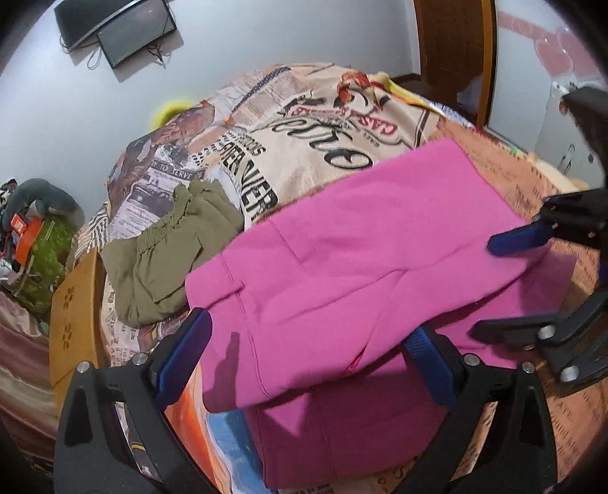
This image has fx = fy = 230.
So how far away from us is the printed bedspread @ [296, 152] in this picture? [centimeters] Roughly 30.8 centimeters from the viewpoint.
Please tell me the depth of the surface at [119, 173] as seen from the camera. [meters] It's 0.499 meters away.
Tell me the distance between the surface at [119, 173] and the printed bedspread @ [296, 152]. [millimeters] Roughly 570 millimeters.
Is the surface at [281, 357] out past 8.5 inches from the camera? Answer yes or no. no
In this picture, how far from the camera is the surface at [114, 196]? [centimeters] Roughly 48.8 centimeters.
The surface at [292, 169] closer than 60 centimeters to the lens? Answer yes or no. yes
